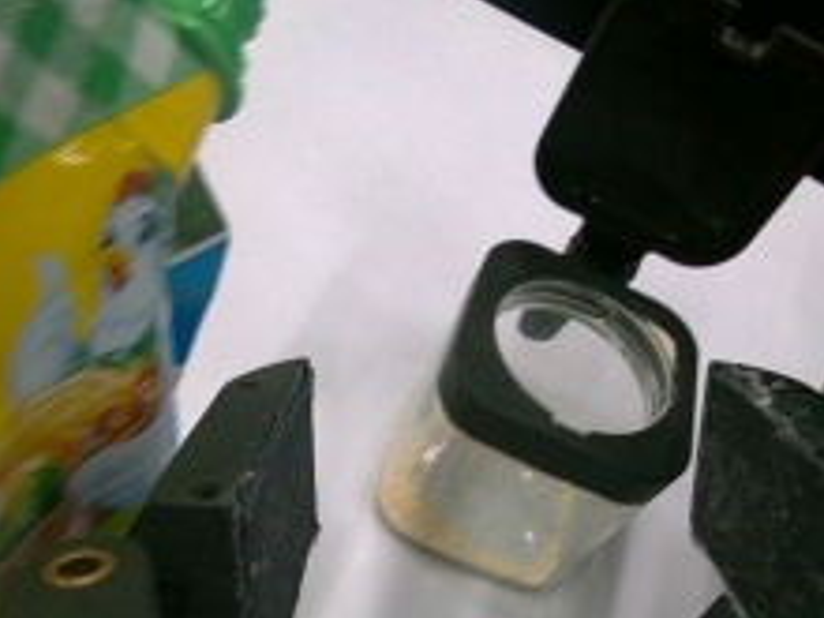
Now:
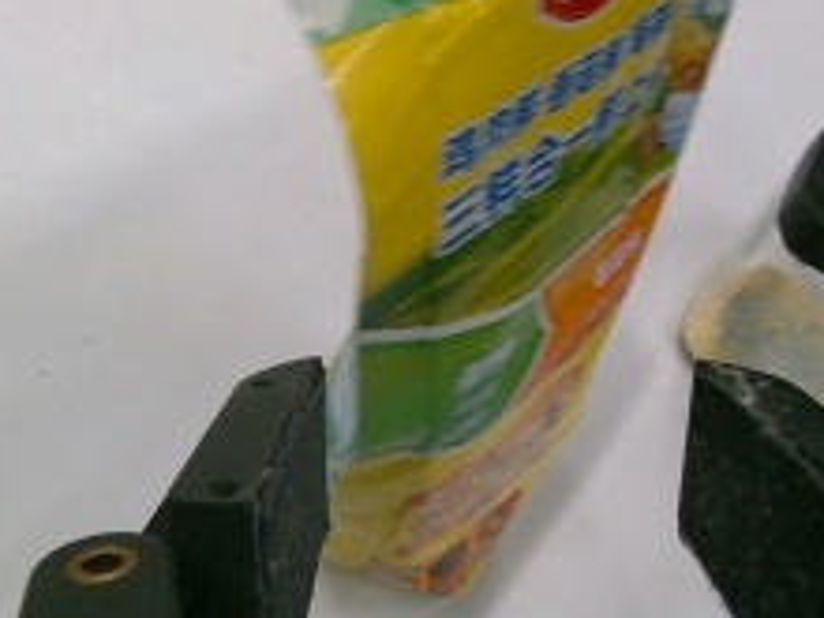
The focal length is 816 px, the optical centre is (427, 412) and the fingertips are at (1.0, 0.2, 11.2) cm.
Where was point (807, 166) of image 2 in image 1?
[462, 325]
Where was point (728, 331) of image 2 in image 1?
[424, 503]
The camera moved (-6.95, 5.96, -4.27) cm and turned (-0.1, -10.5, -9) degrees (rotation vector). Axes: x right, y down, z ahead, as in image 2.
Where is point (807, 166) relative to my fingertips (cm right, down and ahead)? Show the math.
Match in image 1: (462, 325)
Lens distortion: small
Corrected for the turn = (462, 325) rotated by (0.1, 10.5, 9) degrees = (628, 340)
Disparity in x = 628 - 807 = -179 px
Pixels from centre = 628 - 427 = 201 px
Depth = (focal length * move right - pixels from centre * move ahead) / disparity = (816 * (-6.95) - 201 * (-4.27)) / (-179) = (-5671.2 - (-858.27)) / (-179) = -4812.93 / (-179) = 26.9 cm
Right of the camera = (x - centre x) * depth / focal length = (807 - 427) * 26.9 / 816 = 12.5 cm
Down from the camera = (y - centre y) * depth / focal length = (166 - 412) * 26.9 / 816 = -8.1 cm
Offset = (right, down, depth) - fingertips = (12.5, -8.1, 26.9) - (1.0, 0.2, 11.2) = (11.5, -8.3, 15.7) cm
Between the fingers? no
